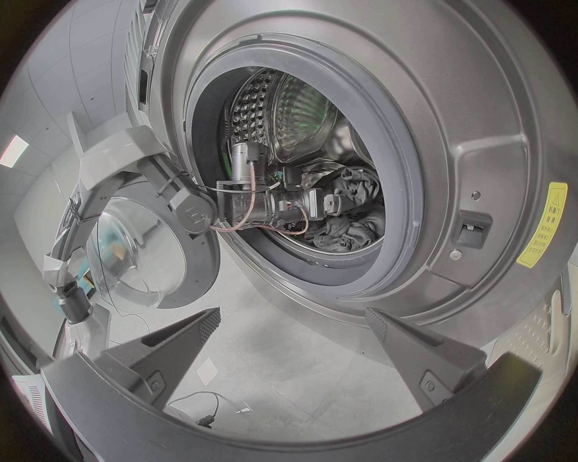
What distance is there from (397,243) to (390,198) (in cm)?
3.5

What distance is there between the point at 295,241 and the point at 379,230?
172 mm

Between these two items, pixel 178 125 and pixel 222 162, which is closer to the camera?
pixel 178 125

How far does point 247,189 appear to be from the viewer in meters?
0.207

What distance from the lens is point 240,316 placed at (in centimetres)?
61.4

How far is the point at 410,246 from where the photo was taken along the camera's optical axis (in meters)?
0.090

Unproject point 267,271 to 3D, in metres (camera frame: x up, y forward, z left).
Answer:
(-0.096, 0.359, 0.051)

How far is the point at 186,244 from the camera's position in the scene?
318 millimetres

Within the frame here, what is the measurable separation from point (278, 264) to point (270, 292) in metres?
0.176

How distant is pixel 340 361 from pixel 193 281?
1.561 ft

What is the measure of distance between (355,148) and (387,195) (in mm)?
303

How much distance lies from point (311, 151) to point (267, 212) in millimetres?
273

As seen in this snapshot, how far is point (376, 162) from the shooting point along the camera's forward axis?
0.075 meters

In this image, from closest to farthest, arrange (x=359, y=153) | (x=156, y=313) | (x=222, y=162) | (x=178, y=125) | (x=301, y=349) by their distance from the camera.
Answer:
(x=178, y=125) → (x=222, y=162) → (x=359, y=153) → (x=301, y=349) → (x=156, y=313)

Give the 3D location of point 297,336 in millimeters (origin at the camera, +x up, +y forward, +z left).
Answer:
(-363, 474, -27)

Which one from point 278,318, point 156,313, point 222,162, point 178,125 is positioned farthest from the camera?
point 156,313

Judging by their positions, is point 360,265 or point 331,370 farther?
point 331,370

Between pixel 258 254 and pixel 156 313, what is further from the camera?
pixel 156 313

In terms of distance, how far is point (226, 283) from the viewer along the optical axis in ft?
2.683

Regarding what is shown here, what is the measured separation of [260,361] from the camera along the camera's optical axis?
431 mm

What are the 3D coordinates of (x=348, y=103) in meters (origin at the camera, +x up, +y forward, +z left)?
(0.065, 0.063, -0.030)

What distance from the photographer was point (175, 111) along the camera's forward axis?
6.56 inches

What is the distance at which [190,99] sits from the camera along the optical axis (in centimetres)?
12.6
